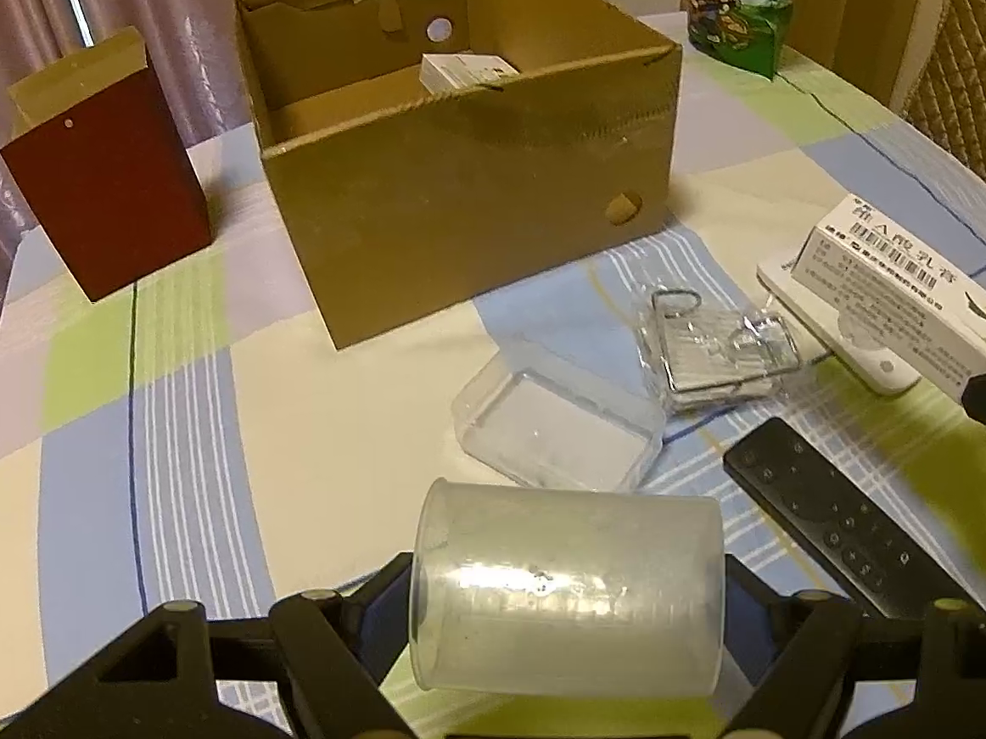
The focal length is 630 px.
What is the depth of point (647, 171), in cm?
33.2
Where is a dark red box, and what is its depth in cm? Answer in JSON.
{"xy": [107, 183], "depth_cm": 29.9}
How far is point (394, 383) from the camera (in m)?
0.314
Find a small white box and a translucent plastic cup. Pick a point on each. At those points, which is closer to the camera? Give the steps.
Small white box: pixel (463, 69), depth ≈ 43.5 cm
Translucent plastic cup: pixel (571, 592), depth ≈ 13.1 cm
Depths: 13.1 < 43.5
Answer: translucent plastic cup
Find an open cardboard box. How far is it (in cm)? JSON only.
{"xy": [463, 209], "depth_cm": 29.5}
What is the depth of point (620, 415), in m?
0.302
